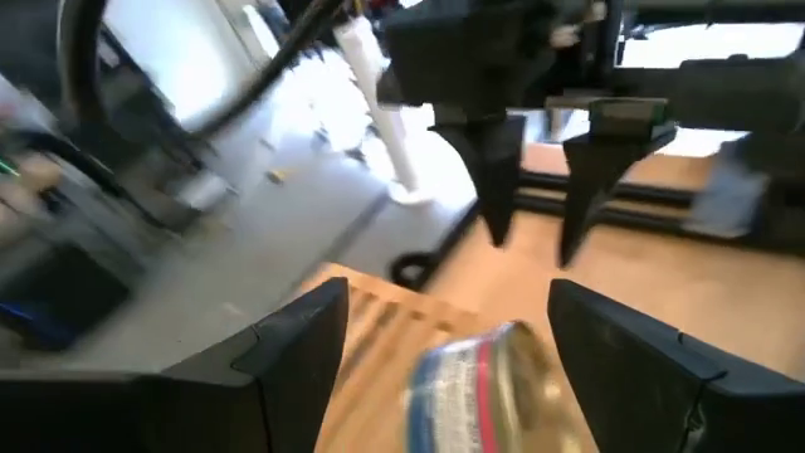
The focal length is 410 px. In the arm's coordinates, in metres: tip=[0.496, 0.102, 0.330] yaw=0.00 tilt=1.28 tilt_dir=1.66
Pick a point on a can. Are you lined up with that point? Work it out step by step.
Can: at (484, 408)
Going straight down, the gripper lands at: (478, 392)
Offset right in the image ~ 0.001 m
Offset up in the image ~ -0.005 m
Image right, in the arm's axes = (cos(yaw), sin(yaw)) = (cos(0.00), sin(0.00)) = (1.000, 0.000)
Image up, in the arm's axes = (-sin(yaw), cos(yaw)) = (0.000, 1.000)
Move = offset right * image right + offset up * image up = 0.001 * (1.000, 0.000) + (-0.005) * (0.000, 1.000) = (0.001, -0.005) m
New position = tip + move = (0.496, 0.102) + (0.001, -0.005) = (0.497, 0.097) m
Distance to move = sqrt(0.001**2 + (-0.005)**2) = 0.005 m
Lined up (within 0.02 m)? 0.005 < 0.02, so yes
